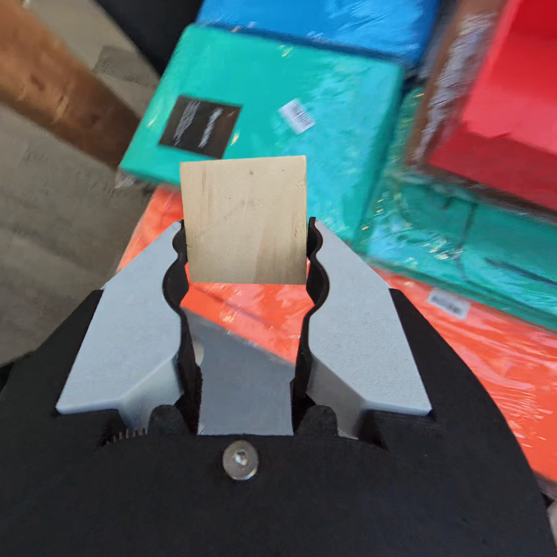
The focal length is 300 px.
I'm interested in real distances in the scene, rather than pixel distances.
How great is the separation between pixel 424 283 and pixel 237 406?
42.6cm

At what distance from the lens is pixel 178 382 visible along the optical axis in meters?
0.074

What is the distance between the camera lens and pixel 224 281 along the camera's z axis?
0.416ft

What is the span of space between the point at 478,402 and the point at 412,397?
0.52 inches

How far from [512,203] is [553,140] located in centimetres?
7.4

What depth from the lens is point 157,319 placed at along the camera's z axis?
0.080 metres

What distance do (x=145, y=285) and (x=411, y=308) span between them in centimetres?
7.8

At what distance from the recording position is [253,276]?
0.415ft

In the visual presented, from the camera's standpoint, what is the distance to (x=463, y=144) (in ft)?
0.905

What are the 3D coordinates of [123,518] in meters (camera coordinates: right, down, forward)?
(-0.023, 0.035, 0.045)

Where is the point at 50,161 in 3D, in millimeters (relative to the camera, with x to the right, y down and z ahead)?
(-1233, -631, 1453)

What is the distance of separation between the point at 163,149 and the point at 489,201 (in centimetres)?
41.8

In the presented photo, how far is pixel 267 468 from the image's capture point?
5.3cm

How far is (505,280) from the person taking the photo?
380 mm

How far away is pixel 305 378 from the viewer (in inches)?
3.05

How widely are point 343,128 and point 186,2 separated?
2.148ft

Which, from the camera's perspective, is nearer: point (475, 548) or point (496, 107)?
point (475, 548)

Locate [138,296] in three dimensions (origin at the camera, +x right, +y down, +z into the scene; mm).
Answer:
(-42, 5, 87)

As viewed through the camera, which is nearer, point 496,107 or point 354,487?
point 354,487

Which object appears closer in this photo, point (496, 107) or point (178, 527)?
point (178, 527)

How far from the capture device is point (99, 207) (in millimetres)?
1426
